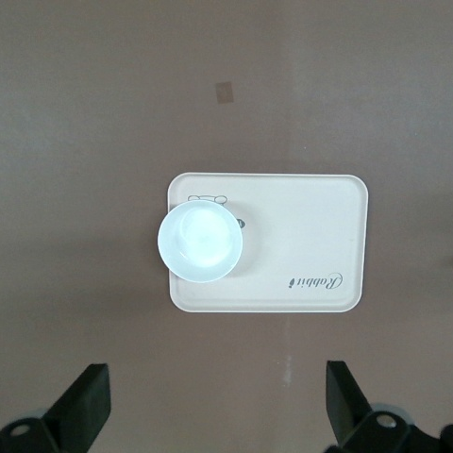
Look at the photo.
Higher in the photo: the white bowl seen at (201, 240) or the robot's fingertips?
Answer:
The white bowl seen at (201, 240) is higher in the photo.
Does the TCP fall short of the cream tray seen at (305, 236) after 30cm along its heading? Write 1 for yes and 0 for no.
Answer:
1
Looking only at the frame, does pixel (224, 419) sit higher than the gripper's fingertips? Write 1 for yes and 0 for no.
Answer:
0.
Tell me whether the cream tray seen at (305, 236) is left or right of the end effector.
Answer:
The cream tray seen at (305, 236)? right.
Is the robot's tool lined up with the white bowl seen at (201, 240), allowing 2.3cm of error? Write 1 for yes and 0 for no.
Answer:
0
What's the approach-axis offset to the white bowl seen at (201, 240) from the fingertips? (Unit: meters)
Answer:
0.390m forward.
